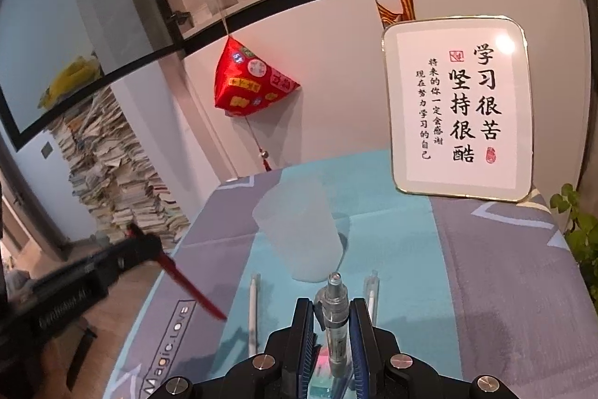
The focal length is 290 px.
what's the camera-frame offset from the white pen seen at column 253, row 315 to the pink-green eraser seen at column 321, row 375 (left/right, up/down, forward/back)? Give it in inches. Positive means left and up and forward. (-3.0, -1.2, -3.1)
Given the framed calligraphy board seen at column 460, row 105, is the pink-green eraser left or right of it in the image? left
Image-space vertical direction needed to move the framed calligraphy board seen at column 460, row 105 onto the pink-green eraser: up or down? down
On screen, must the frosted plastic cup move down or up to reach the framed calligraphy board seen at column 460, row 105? up
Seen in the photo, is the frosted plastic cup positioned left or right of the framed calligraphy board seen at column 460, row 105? left
